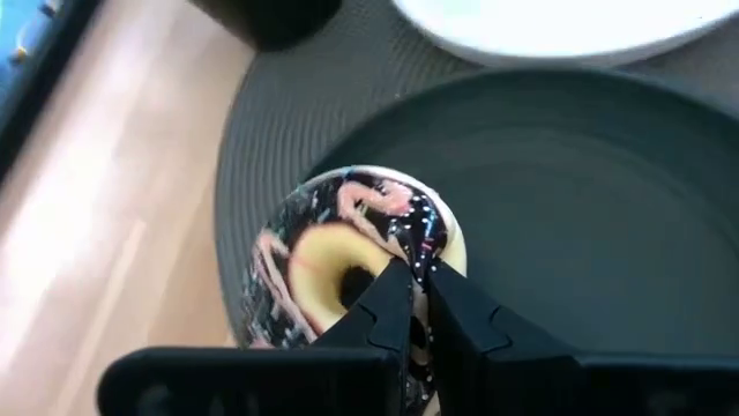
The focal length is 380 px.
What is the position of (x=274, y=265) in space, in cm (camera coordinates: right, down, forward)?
(-3.2, 1.8, 12.3)

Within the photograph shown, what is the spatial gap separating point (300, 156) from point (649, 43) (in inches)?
5.99

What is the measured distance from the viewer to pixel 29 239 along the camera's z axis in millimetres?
235

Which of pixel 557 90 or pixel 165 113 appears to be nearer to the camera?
pixel 557 90

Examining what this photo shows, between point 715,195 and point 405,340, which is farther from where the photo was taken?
point 715,195

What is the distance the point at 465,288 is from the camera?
8.3 cm

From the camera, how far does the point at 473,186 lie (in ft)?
0.491

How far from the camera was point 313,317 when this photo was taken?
0.374 ft

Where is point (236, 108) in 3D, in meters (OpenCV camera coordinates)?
(-0.079, -0.060, 0.216)

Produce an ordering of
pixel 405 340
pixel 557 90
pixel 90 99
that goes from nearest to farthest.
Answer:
pixel 405 340 < pixel 557 90 < pixel 90 99

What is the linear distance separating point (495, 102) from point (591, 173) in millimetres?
45

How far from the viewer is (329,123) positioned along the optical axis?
0.192 m

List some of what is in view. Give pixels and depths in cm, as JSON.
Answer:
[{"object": "black plate", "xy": [579, 208], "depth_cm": 13.6}]

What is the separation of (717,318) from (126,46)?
14.15 inches

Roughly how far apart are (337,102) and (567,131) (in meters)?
0.110

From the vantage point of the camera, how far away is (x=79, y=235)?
0.223 metres

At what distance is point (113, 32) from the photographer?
0.280 m

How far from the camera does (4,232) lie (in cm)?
24.4
